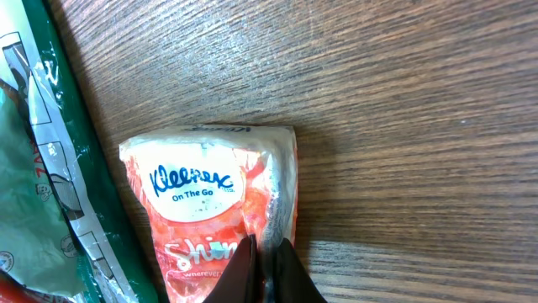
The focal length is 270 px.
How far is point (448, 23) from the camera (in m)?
0.06
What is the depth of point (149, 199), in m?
0.09
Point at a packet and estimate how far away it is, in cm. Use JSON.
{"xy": [212, 172], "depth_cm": 7.9}
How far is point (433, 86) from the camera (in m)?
0.07
